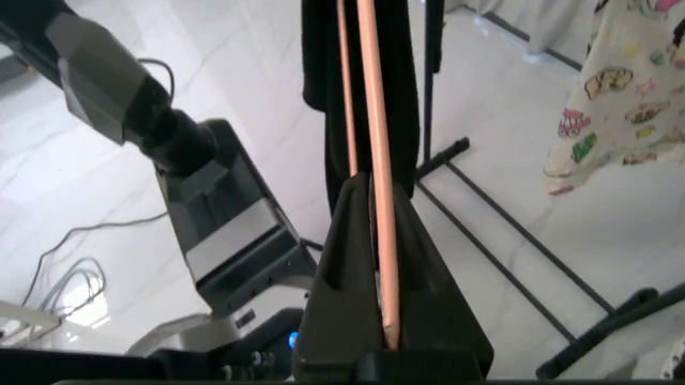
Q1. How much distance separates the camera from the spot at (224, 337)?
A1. 40.8 centimeters

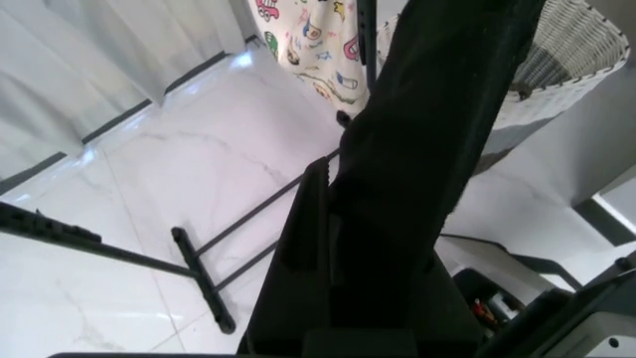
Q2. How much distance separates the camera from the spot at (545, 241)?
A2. 95.5 centimeters

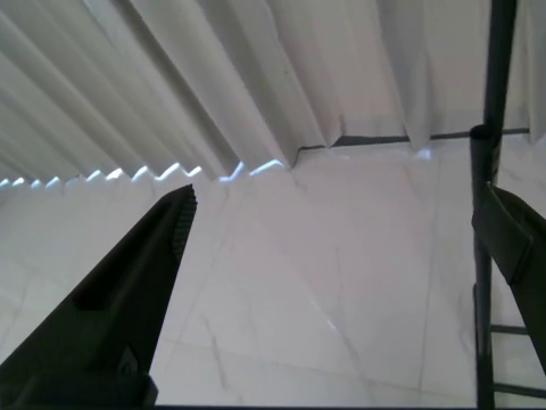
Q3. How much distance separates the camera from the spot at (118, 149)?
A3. 192.8 centimeters

